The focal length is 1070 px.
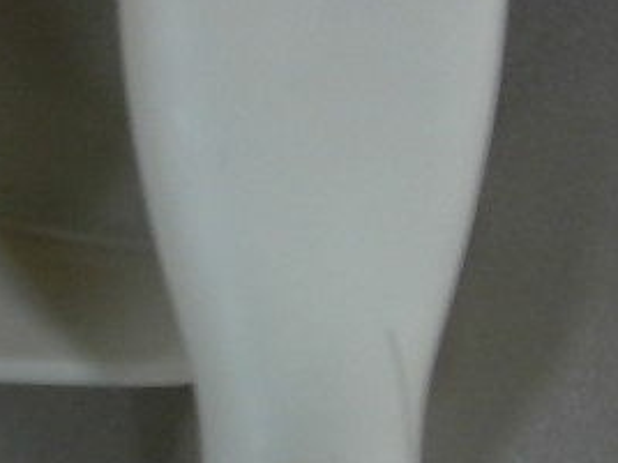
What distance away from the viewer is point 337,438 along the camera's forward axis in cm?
11.0

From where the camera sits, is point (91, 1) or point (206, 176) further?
point (91, 1)

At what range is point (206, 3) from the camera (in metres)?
0.101

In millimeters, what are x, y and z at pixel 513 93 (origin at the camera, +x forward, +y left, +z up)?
(159, -30, 20)

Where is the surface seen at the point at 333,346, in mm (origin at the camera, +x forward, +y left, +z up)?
(109, -2, -12)

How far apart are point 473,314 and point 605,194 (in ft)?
0.086

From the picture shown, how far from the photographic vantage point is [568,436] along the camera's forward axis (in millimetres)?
171

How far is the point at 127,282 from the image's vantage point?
155 millimetres

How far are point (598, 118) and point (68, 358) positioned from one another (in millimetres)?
84

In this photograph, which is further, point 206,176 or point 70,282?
point 70,282

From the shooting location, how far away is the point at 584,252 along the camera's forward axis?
16.4 centimetres

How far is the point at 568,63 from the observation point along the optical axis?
15.8 cm

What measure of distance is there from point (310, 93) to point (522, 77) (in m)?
0.063

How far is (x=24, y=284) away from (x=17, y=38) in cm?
3.7

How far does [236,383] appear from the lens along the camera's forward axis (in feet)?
0.357

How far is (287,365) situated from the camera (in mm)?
108

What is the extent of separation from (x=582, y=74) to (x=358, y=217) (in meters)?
0.065

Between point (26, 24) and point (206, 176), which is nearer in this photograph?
point (206, 176)

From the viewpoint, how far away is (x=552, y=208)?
0.163 m

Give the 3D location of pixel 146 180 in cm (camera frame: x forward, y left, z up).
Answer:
(11.0, 1.7, 0.5)
